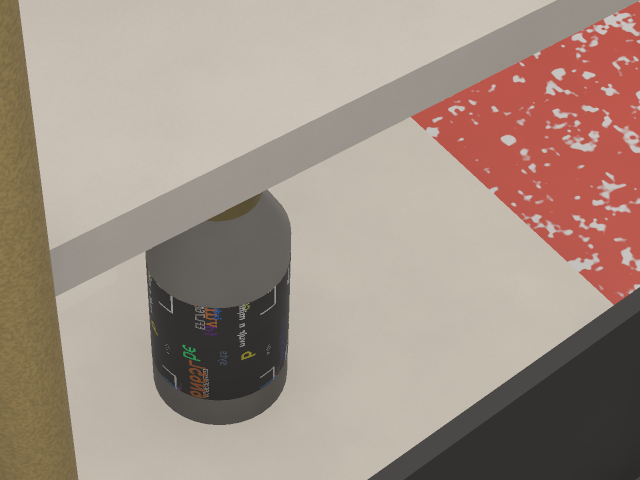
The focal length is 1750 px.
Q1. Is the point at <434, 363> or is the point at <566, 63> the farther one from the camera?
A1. point at <566, 63>

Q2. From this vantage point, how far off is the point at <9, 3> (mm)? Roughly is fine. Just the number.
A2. 317

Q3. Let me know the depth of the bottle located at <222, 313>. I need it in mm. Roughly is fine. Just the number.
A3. 586

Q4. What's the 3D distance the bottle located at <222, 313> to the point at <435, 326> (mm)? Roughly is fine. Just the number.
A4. 112

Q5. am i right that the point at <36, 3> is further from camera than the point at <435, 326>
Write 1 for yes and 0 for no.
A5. 0

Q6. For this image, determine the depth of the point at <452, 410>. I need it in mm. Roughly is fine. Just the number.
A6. 641

